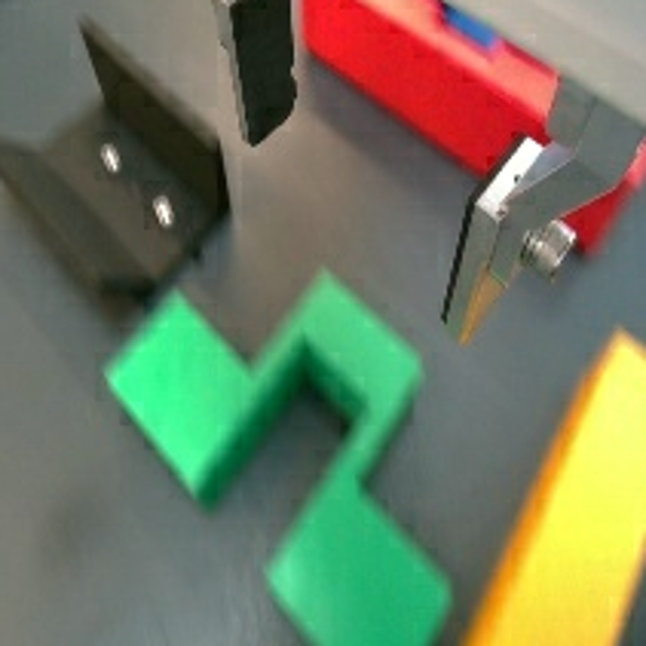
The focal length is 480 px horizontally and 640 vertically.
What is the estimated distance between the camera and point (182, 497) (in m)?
0.231

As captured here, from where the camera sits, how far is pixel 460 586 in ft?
0.716

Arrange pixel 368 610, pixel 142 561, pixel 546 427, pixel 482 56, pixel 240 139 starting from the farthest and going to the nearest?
pixel 240 139 > pixel 482 56 > pixel 546 427 > pixel 142 561 > pixel 368 610

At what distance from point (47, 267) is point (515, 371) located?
0.888 feet

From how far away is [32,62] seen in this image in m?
0.348

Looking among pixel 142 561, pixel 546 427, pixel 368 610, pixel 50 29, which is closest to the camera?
pixel 368 610

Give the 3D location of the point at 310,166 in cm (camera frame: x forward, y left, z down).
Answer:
(31.2, 0.8, -7.7)

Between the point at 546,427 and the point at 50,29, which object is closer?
the point at 546,427

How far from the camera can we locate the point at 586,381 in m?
0.247

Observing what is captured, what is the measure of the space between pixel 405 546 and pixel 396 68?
0.735 ft

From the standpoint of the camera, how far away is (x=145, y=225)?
285 mm

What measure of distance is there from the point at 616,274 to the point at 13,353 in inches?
13.69

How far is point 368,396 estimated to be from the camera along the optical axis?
0.220m

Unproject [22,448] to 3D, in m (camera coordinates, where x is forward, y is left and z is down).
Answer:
(0.239, 0.149, 0.047)

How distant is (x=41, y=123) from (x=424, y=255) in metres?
0.266

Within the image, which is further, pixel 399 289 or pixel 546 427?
pixel 399 289

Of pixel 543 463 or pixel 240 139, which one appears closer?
pixel 543 463

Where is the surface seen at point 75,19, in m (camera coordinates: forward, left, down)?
(0.368, 0.194, -0.178)

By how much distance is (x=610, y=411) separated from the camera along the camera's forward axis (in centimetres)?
21.1

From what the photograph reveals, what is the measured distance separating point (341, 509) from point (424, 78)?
0.208 metres

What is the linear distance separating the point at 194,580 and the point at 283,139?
0.211m

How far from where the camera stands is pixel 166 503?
23.0cm

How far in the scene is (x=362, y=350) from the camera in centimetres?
22.9
